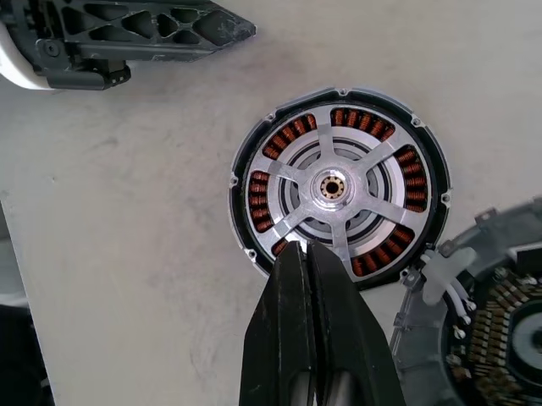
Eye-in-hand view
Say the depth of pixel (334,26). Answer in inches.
Roughly 7.6 in.

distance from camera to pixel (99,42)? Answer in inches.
Roughly 5.5 in.

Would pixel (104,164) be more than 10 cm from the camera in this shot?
Yes.

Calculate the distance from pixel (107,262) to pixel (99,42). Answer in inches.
Roughly 4.6 in.

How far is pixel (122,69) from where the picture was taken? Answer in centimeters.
Roughly 17.8 cm.

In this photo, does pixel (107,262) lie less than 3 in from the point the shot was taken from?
No.

